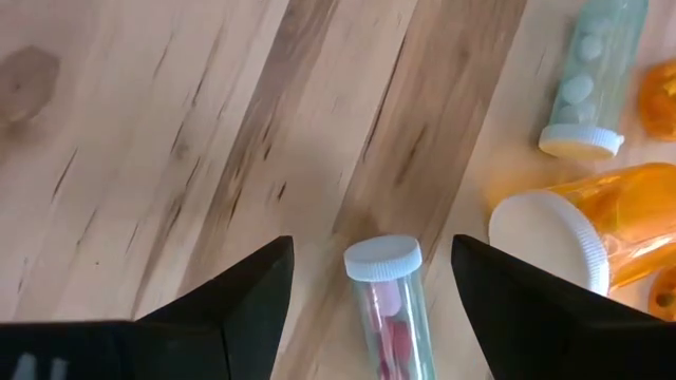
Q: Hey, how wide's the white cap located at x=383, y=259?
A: about 2.6 cm
